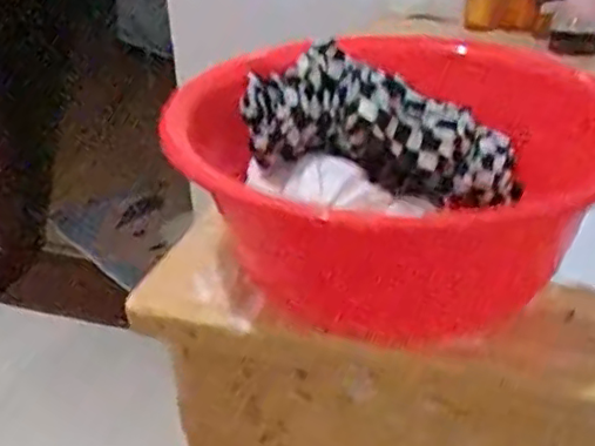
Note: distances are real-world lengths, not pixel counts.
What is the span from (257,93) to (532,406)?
0.288 metres

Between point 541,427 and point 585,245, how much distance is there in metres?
0.407

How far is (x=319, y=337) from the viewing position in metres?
0.481

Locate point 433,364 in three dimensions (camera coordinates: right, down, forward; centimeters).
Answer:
(8.7, 9.0, 45.5)

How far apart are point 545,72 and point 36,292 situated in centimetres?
44.2

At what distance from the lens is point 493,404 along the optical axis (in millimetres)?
459

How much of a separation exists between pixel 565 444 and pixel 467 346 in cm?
9.9

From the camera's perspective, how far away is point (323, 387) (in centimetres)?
51.3

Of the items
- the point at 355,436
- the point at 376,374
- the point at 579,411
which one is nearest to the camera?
the point at 579,411

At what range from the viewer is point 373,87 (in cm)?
50.2

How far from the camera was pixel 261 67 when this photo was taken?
1.763ft

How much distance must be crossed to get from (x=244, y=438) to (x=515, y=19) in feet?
2.371

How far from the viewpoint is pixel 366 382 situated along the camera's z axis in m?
0.491

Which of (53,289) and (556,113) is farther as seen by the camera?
(556,113)

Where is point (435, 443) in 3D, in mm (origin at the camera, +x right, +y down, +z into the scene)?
(99, 157, 509)

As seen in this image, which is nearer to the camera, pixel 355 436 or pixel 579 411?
pixel 579 411

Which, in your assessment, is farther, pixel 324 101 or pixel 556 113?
pixel 556 113

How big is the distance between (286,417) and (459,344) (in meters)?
0.167

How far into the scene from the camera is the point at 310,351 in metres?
0.491

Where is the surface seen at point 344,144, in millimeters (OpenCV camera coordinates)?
(35, -58, 531)

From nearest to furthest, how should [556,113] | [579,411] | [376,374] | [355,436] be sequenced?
[579,411] < [376,374] < [355,436] < [556,113]

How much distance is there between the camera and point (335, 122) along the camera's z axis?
1.727 feet

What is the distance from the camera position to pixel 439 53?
630 mm
